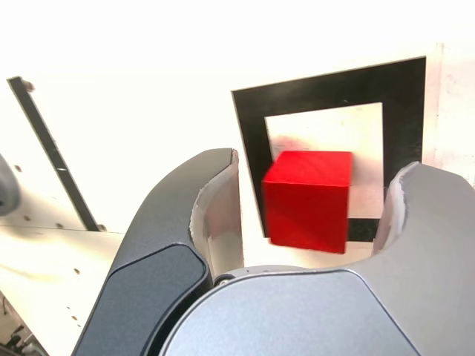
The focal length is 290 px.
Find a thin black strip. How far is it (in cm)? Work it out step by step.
Location: (17, 85)
Opposite edges: (13, 78), (94, 231)
Size in the image = √((94 − 13)² + (231 − 78)²) = 173 px
Physical size ≈ 14.9 cm
Depth = focal length × physical size ÷ size in the image = 290 × 14.9 ÷ 173 = 25.0 cm
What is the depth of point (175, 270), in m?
0.068
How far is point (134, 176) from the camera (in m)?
0.231
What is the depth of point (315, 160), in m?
0.157
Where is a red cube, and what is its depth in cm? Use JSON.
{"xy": [306, 185], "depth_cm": 13.7}
